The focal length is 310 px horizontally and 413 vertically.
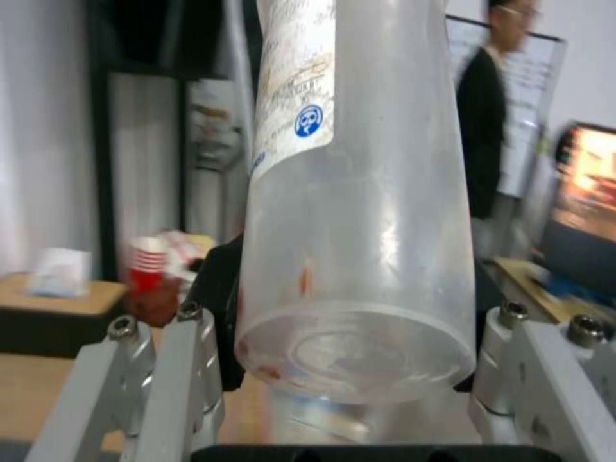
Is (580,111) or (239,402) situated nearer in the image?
(239,402)

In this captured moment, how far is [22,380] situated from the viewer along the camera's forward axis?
540 millimetres

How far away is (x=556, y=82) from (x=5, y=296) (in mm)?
3122

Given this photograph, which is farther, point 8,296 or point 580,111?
point 580,111

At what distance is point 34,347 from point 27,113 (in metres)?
0.389

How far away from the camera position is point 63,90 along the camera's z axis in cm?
74.6

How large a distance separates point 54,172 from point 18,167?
0.095m

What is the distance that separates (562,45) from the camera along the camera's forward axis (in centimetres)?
222.8

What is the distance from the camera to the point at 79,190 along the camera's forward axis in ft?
2.656

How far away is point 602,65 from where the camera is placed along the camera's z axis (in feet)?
7.676

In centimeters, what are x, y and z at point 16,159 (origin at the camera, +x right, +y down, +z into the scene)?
(-63.6, -12.0, 66.4)

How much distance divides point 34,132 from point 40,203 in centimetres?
12.5

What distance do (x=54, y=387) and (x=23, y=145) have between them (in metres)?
0.418

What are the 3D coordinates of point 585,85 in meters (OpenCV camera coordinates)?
(2.072, -0.841, 2.335)

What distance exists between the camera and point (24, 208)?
698 millimetres

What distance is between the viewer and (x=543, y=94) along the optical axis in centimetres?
236.0

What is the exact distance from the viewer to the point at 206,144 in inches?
74.14

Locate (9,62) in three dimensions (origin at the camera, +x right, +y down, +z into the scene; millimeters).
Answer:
(-608, -259, 623)

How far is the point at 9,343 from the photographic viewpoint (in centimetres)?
55.9

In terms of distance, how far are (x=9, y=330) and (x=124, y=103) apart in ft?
1.888
